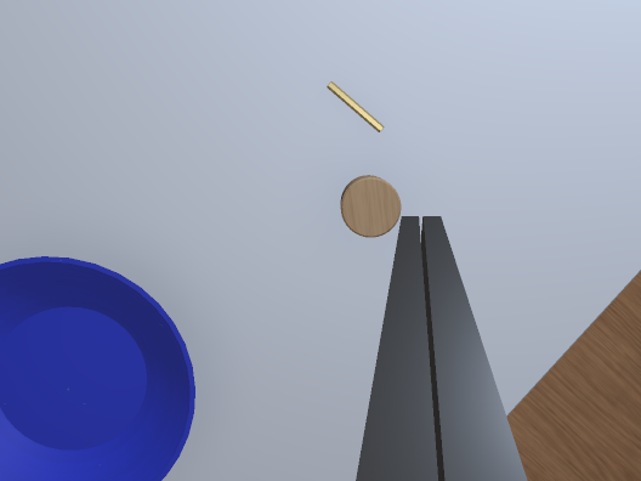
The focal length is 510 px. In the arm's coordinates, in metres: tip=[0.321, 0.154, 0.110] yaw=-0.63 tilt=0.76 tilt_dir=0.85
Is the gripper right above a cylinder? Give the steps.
Cylinder: pixel (370, 207)
Going straight down, the gripper lands at: (377, 187)
Offset right in the picture ≈ -0.003 m
Offset up in the picture ≈ -0.011 m
Picture right, in the arm's axes = (cos(yaw), sin(yaw)) = (cos(-0.63), sin(-0.63)) = (0.808, -0.589)
Picture up, in the arm's axes = (-sin(yaw), cos(yaw)) = (0.589, 0.808)
Move = offset right × picture right + offset up × picture up = -0.003 × (0.808, -0.589) + (-0.011) × (0.589, 0.808) = (-0.009, -0.007) m
Goal = tip + move = (0.321, 0.154) + (-0.009, -0.007) = (0.312, 0.147) m
Distance to move = √((-0.009)² + (-0.007)²) = 0.011 m
Lined up (within 0.02 m)? 0.011 < 0.02, so yes
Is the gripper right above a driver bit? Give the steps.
Driver bit: pixel (355, 106)
Going straight down, the gripper lands at: (377, 187)
Offset right in the picture ≈ -0.011 m
Offset up in the picture ≈ 0.048 m
Picture right, in the arm's axes = (cos(yaw), sin(yaw)) = (cos(-0.63), sin(-0.63)) = (0.808, -0.589)
Picture up, in the arm's axes = (-sin(yaw), cos(yaw)) = (0.589, 0.808)
Move = offset right × picture right + offset up × picture up = -0.011 × (0.808, -0.589) + 0.048 × (0.589, 0.808) = (0.019, 0.045) m
Goal = tip + move = (0.321, 0.154) + (0.019, 0.045) = (0.340, 0.199) m
Distance to move = √(0.019² + 0.045²) = 0.049 m
Lined up (within 0.02 m)? 0.049 ≥ 0.02, so no
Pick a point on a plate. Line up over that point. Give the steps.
Plate: pixel (81, 375)
Going straight down, the gripper lands at: (377, 187)
Offset right in the picture ≈ -0.178 m
Offset up in the picture ≈ -0.116 m
Picture right, in the arm's axes = (cos(yaw), sin(yaw)) = (cos(-0.63), sin(-0.63)) = (0.808, -0.589)
Picture up, in the arm's axes = (-sin(yaw), cos(yaw)) = (0.589, 0.808)
Move = offset right × picture right + offset up × picture up = -0.178 × (0.808, -0.589) + (-0.116) × (0.589, 0.808) = (-0.212, 0.011) m
Goal = tip + move = (0.321, 0.154) + (-0.212, 0.011) = (0.109, 0.165) m
Distance to move = √((-0.212)² + 0.011²) = 0.212 m
Already lined up (within 0.02 m)? 0.212 ≥ 0.02, so no
